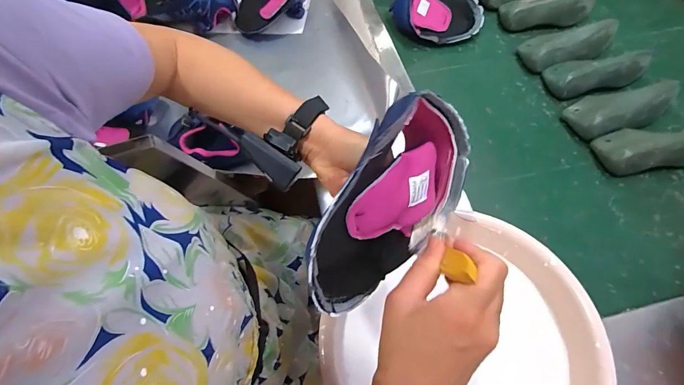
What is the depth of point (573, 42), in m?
0.751
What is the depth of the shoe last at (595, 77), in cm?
74.4
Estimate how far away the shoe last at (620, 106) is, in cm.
69.1
